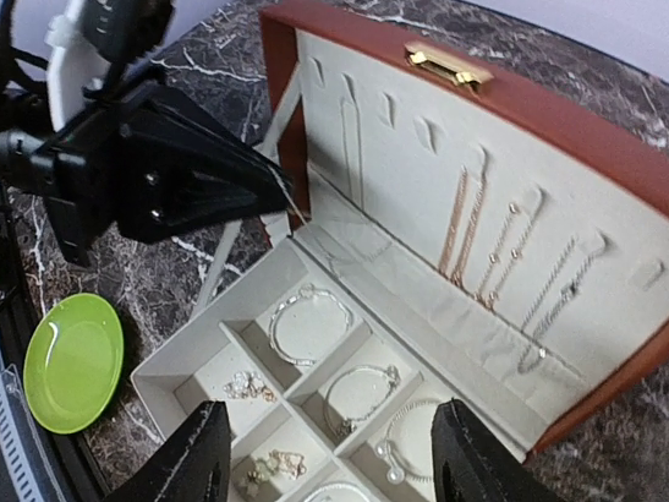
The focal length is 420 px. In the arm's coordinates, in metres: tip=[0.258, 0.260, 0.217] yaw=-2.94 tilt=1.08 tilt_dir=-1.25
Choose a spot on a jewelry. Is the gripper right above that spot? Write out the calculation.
Jewelry: at (307, 293)
Where the gripper would land: (398, 450)
Error right in the picture ≈ -0.067 m
Error up in the picture ≈ 0.129 m
Picture right, in the arm's axes = (cos(yaw), sin(yaw)) = (cos(-2.94), sin(-2.94)) = (-0.980, -0.200)
Picture up, in the arm's axes = (-sin(yaw), cos(yaw)) = (0.200, -0.980)
Move = error right · picture right + error up · picture up = -0.067 · (-0.980, -0.200) + 0.129 · (0.200, -0.980) = (0.091, -0.113) m
New position = tip + move = (0.258, 0.260) + (0.091, -0.113) = (0.349, 0.147) m
Length of the move = √(0.091² + (-0.113)²) = 0.145 m
Lined up (within 0.02 m)? 0.145 ≥ 0.02, so no
